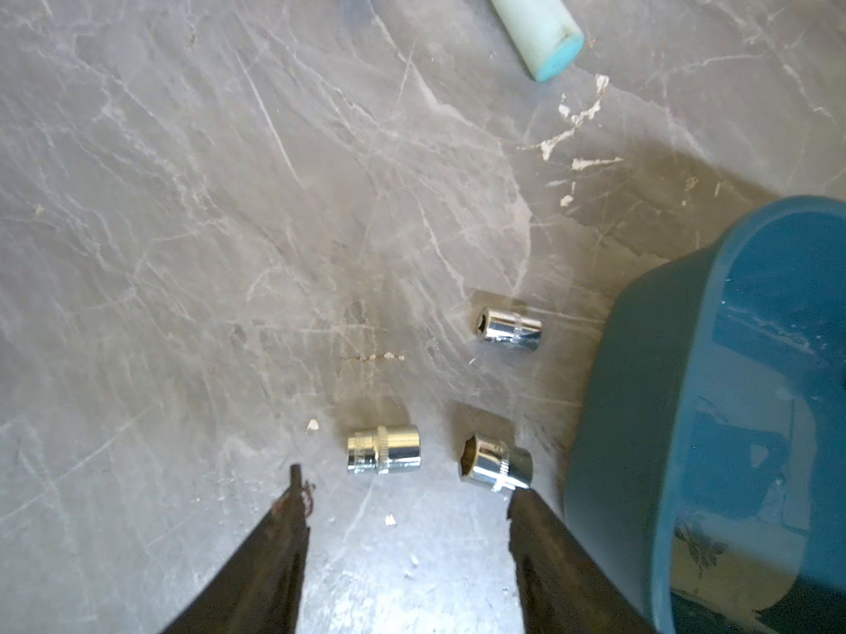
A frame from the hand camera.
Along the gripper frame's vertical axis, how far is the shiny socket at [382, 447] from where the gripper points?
2.5cm down

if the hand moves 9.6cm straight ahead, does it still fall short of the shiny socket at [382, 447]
no

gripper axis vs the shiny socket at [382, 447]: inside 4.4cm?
yes

